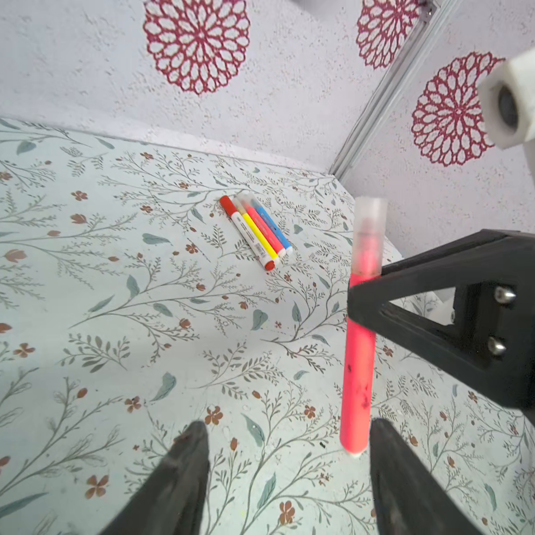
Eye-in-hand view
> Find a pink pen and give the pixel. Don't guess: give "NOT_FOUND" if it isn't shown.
<356, 370>
